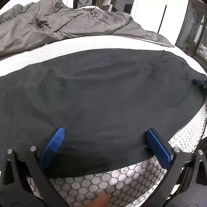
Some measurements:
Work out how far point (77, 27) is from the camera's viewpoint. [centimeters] Roughly 35.8 centimeters.
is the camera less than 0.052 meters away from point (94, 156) no
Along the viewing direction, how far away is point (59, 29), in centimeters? Point (59, 29) sits about 33.2 centimeters away.
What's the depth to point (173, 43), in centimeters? I'd say 147.1 centimeters.
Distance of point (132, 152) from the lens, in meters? It's roughly 0.106 meters from the lens.
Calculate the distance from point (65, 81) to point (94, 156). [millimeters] About 121 millimeters.
